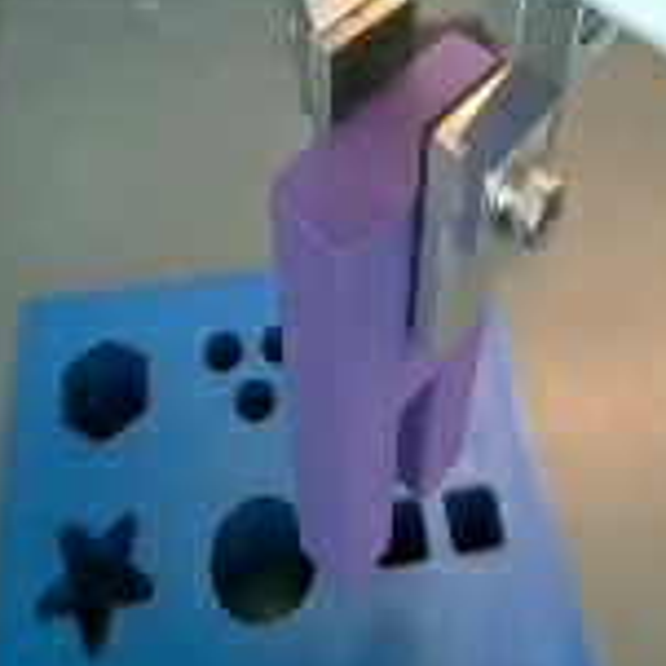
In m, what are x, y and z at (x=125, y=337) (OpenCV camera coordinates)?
(-0.096, 0.002, 0.327)

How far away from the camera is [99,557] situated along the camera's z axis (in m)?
0.285

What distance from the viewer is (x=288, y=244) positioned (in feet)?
0.446

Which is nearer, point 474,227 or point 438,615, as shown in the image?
point 474,227

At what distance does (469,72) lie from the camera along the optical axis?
0.483 feet

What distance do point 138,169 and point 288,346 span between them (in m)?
0.333

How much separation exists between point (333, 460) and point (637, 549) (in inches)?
9.21

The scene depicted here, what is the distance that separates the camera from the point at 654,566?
0.328m

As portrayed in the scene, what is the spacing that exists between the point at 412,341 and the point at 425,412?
0.038m

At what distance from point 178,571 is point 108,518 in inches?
1.39

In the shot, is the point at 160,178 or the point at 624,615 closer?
the point at 624,615

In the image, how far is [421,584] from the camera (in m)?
0.270

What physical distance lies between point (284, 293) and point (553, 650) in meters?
0.177

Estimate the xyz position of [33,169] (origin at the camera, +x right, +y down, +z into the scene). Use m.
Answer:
(-0.191, -0.078, 0.454)

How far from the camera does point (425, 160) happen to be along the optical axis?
0.437 ft

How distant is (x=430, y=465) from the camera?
0.670 ft

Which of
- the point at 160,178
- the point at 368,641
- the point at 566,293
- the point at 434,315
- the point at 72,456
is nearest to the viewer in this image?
the point at 434,315

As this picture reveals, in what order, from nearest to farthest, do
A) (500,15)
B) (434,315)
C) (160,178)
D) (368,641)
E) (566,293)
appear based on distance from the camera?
(500,15)
(434,315)
(368,641)
(566,293)
(160,178)

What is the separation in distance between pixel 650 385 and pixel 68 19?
44.9 cm

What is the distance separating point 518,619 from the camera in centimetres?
26.3

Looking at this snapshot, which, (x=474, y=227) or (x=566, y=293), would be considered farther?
(x=566, y=293)

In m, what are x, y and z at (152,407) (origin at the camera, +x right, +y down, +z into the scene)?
(-0.080, 0.025, 0.308)

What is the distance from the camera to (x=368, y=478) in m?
0.174
